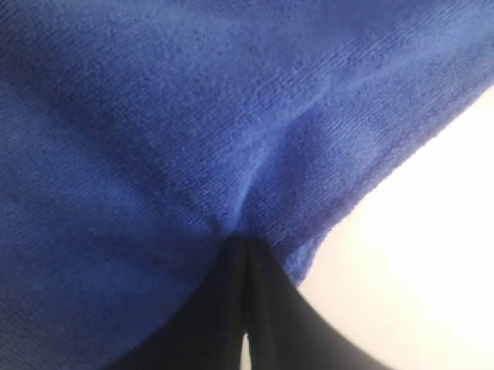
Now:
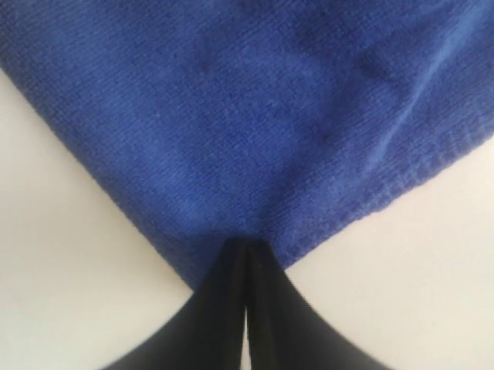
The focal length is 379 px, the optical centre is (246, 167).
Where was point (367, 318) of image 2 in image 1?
out of view
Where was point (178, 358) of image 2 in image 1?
on the gripper
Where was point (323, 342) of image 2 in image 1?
on the gripper
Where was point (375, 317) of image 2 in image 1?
out of view
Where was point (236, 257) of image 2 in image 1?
on the gripper
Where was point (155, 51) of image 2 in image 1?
out of view
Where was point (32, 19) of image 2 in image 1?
out of view
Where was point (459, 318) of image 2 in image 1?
out of view
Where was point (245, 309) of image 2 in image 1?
on the gripper
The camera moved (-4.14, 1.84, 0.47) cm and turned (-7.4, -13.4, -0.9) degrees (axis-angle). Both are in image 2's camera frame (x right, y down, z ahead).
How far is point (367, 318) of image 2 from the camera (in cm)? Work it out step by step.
Same point in image 1: out of view, so can't triangulate
Depth by eye ~ 13.0 cm
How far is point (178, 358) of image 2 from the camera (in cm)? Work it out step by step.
Same point in image 1: it moves with the camera, so can't triangulate
Depth by eye ~ 6.0 cm
